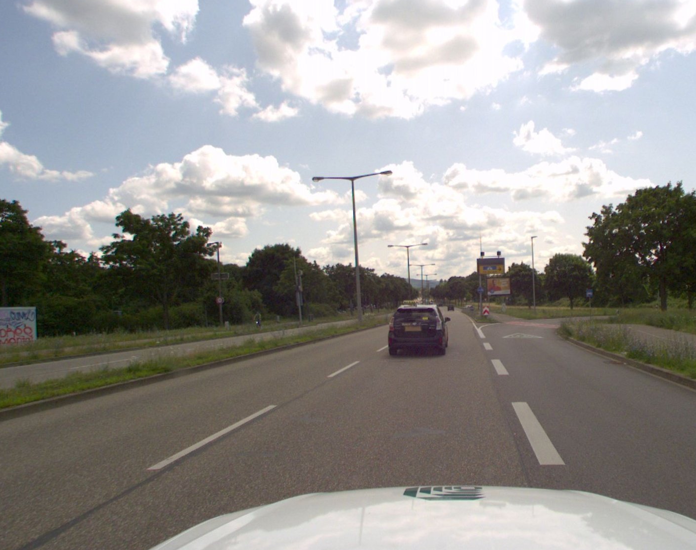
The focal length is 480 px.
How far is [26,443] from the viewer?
237 inches

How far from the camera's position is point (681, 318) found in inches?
761

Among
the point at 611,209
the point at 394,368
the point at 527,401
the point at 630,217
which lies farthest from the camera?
the point at 611,209

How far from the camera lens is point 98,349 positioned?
22.8 m

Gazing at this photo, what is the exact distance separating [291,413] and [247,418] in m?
0.57

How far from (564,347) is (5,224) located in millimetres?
44473

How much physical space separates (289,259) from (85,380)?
6996cm

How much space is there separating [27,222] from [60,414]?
145 ft

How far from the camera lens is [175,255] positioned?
50.9 metres

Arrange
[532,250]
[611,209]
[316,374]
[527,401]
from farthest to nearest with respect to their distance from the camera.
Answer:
1. [532,250]
2. [611,209]
3. [316,374]
4. [527,401]

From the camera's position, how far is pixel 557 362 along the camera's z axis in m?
11.5

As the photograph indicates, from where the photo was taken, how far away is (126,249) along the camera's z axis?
47.5 m

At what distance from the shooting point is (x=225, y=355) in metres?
14.0

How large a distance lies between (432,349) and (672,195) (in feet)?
138

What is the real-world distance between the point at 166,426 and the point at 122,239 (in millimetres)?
48167

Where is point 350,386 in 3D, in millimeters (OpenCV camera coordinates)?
(106, 2063, 9014)

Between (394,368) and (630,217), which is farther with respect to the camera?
(630,217)

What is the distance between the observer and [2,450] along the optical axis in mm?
5763

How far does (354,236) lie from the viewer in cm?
3414

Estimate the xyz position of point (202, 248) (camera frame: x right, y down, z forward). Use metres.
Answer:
(-13.77, -2.43, 51.36)

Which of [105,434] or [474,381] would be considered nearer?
[105,434]

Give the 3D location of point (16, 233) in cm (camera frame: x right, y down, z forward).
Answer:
(-2596, -309, 4482)
